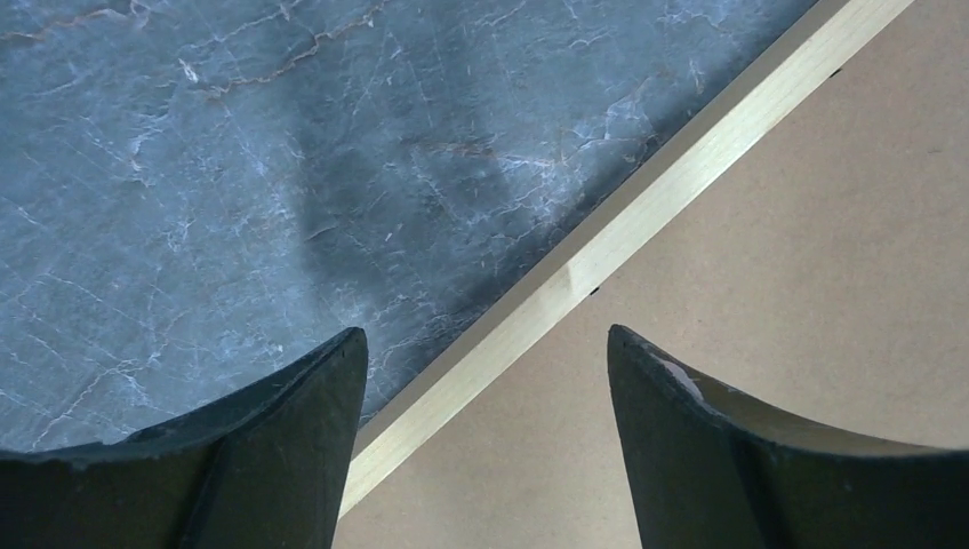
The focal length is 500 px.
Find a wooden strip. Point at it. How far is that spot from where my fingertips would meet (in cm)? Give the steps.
Where the fingertips would meet: pixel (486, 337), depth ~ 14.9 cm
Wooden strip: pixel (842, 23), depth ~ 15.6 cm
Forward = object depth - fingertip depth = 15.6 - 14.9 = 0.7 cm
Right of the fingertips ~ 11.3 cm
Down from the fingertips ~ -9.9 cm
Total distance = sqrt(forward**2 + right**2 + down**2) = sqrt(0.7**2 + 11.3**2 + (-9.9)**2) = 15.0 cm
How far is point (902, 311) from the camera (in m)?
0.213
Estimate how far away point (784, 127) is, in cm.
17.4
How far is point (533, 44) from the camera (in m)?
0.152
